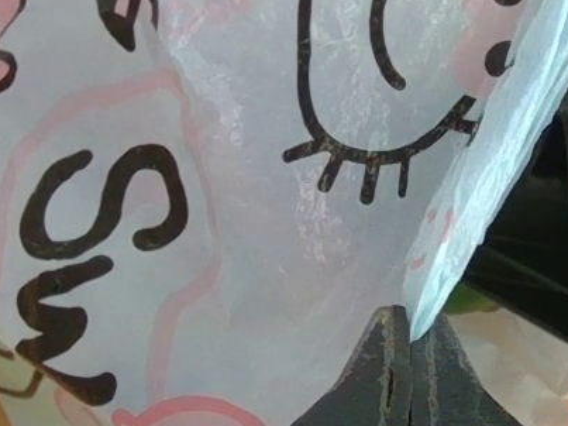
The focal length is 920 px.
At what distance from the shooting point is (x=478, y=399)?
0.348 feet

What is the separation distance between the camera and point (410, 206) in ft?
0.531

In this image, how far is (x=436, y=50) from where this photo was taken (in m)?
0.163

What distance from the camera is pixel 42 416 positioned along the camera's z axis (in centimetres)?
35.8

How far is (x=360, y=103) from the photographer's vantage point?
16.7cm

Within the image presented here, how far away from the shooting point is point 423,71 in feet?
0.537

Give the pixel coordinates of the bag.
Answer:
(137, 23)
